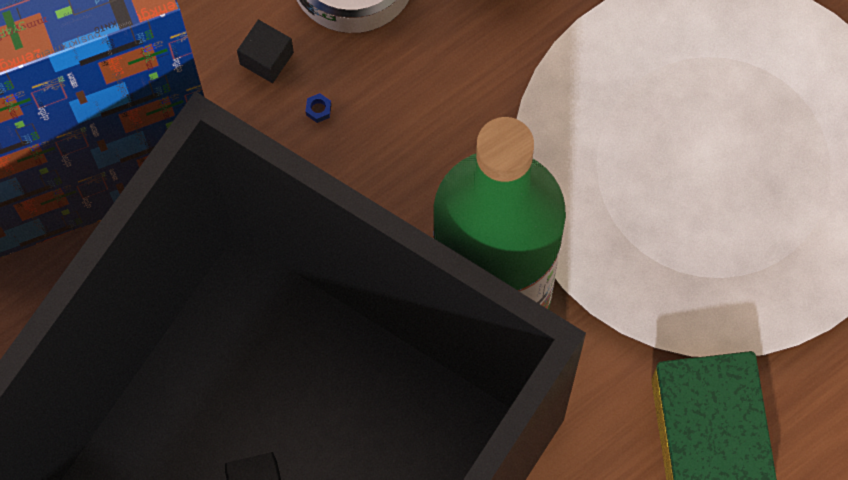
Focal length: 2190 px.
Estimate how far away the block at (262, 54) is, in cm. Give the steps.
True size ≈ 3.2 cm
Endpoints: (252, 71), (278, 31)
Size in the image = √((278 − 252)² + (71 − 31)²) = 48 px
Depth = focal length × true size ÷ size in the image = 2190 × 3.2 ÷ 48 = 146.0 cm
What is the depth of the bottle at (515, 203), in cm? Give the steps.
True size ≈ 7.2 cm
Endpoints: (454, 166), (562, 232)
Size in the image = √((562 − 454)² + (232 − 166)²) = 127 px
Depth = focal length × true size ÷ size in the image = 2190 × 7.2 ÷ 127 = 124.2 cm
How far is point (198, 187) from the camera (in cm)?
130.7
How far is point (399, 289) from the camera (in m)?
1.307
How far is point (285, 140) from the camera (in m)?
1.466
